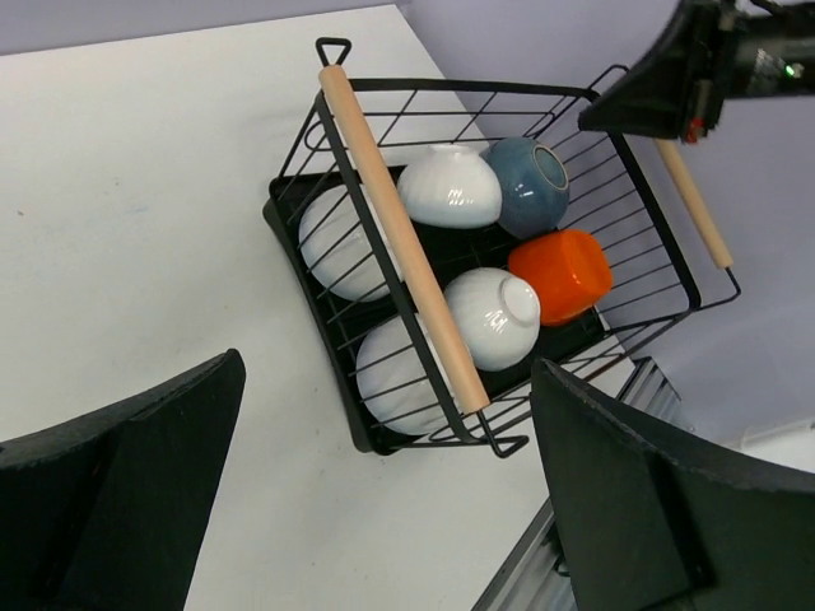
Ignoring sideways offset, the white bowl near (448, 187) is ahead of the fingertips along the approach axis by 34.2 centimetres.
Measured sideways from the fingers, the position of the white bowl near (448, 187) is 4.6 centimetres right.
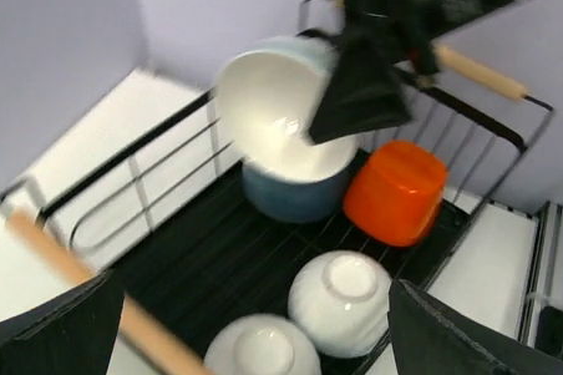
Ignoring sideways offset, the orange bowl near (392, 198) is ahead of the fingertips along the approach axis by 29.5 centimetres.
Measured sideways from the fingers, the position of the white bowl near (340, 289) is 7.0 centimetres right.
